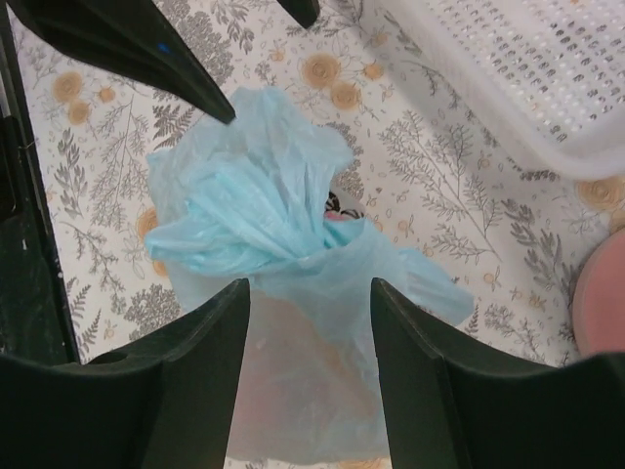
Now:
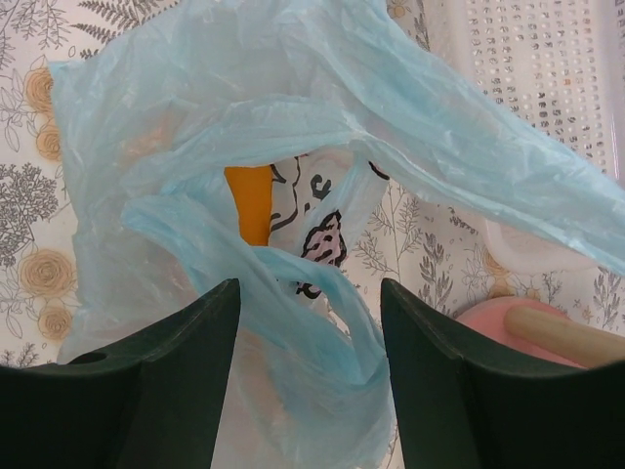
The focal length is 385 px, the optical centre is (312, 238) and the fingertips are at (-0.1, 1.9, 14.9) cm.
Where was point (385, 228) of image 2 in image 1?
[456, 213]
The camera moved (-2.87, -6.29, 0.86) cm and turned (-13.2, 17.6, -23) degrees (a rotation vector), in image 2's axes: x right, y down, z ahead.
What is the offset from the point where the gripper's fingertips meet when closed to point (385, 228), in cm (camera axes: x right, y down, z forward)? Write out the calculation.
In image 1: (456, 213)
Lens distortion: small
With the camera's turn undone = (456, 213) rotated by (13.2, -17.6, 23) degrees = (352, 162)
Parallax in y = 162 - 228 = -66 px
Pixels from centre = 162 - 238 = -76 px
Depth = (focal length * move down - pixels from centre * move ahead) / parallax = (385 * (-6.29) - (-76) * 0.86) / (-66) = (-2421.65 - (-65.36)) / (-66) = -2356.29 / (-66) = 35.7 cm
Right of the camera = (x - centre x) * depth / focal length = (385 - 312) * 35.7 / 385 = 6.8 cm
Down from the camera = (y - centre y) * depth / focal length = (228 - 238) * 35.7 / 385 = -0.9 cm
Offset = (right, down, depth) - fingertips = (6.8, -0.9, 35.7) - (-0.1, 1.9, 14.9) = (6.9, -2.8, 20.8) cm
If I closed now, would that point be between the fingertips? no
